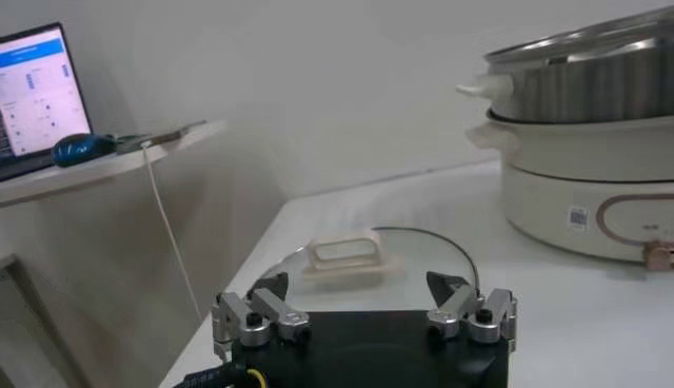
the surface at (437, 128) camera depth: 0.72 m.
far object the cover at (421, 254) vs the surface at (657, 304): The cover at (421, 254).
the surface at (404, 84) depth (from camera): 0.70 m.
deeper object, the surface at (442, 227) vs the surface at (410, 159): The surface at (410, 159).
proximity winner the surface at (496, 148) vs the surface at (218, 215): The surface at (496, 148).
dist the surface at (410, 159) to the cover at (421, 254): 0.34 m.
the surface at (496, 148) ↔ the surface at (437, 128) distance: 0.33 m.
